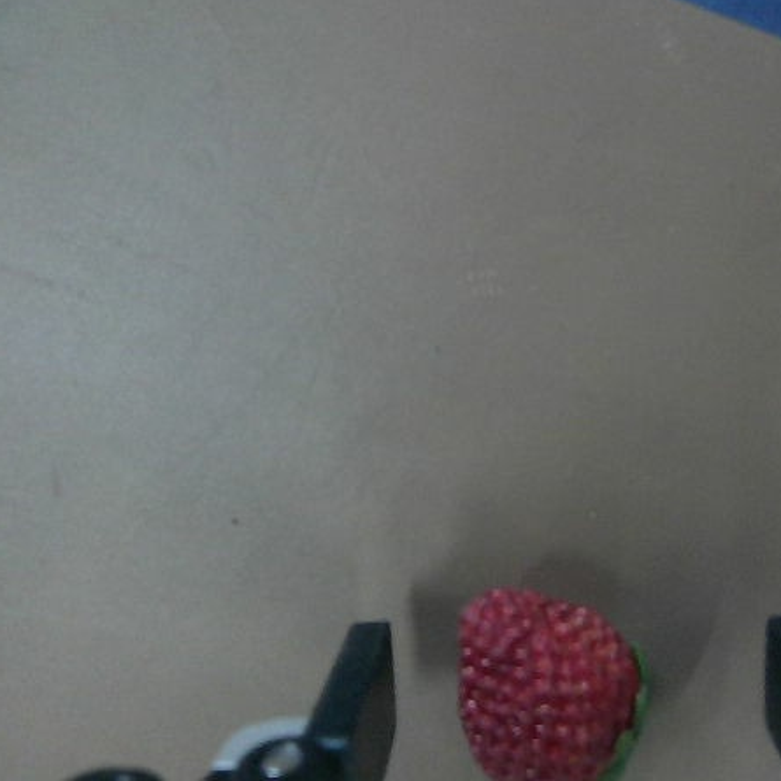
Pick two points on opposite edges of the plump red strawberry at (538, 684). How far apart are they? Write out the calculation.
Physical size ≈ 2.9 cm
Edges: (461, 683), (639, 687)
Size in the image = sqrt((639 - 461)^2 + (687 - 683)^2) = 178 px
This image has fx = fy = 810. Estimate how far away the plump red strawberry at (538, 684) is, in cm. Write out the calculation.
Distance from the camera = focal length * physical size / size in the image = 810 * 2.9 / 178 = 13.2 cm
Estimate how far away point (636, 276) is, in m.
0.141
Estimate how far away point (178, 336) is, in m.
0.145
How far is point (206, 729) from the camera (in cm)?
16.1
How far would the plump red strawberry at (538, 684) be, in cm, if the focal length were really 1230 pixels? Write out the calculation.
Distance from the camera = focal length * physical size / size in the image = 1230 * 2.9 / 178 = 20.0 cm
